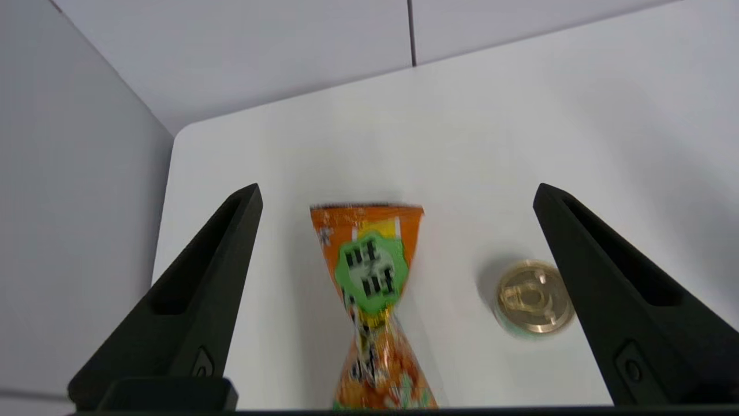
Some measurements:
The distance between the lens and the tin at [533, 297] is 12.5in.
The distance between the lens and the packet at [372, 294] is 11.7in.
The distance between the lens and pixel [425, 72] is 21.2in.
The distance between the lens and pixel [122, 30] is 16.9in.
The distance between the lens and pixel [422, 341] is 13.5in.
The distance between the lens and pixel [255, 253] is 16.6in.
